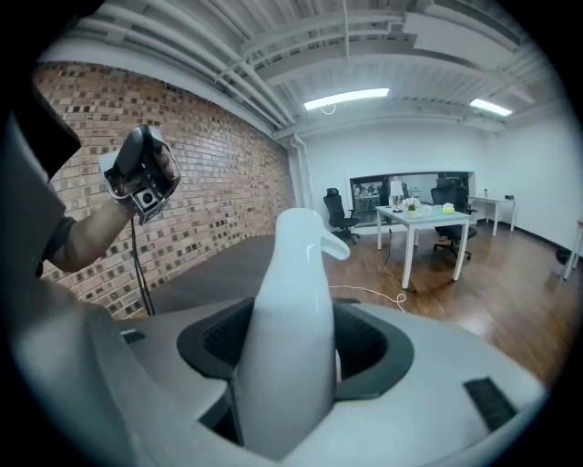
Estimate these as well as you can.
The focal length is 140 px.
Out of the spot at [373, 254] and the brick wall at [219, 155], which one is the farther away? -> the spot at [373, 254]
Where along the depth axis is the spot at [381, 149], counting from the camera? -> about 2.46 m
Can you tell me which is farther away, the spot at [309, 204] or the spot at [244, 176]? -> the spot at [309, 204]
So how far away from us is the spot at [283, 185] in this picture? -> about 2.84 m
Tell which is farther away: the spot at [334, 183] or the spot at [174, 266]. -> the spot at [334, 183]
what is distance between the spot at [244, 176] and the brick wall at [219, 155] -> about 0.45 m
What's the as-the-crow-flies distance from the spot at [309, 204] to the spot at [283, 185]? -> about 0.74 m
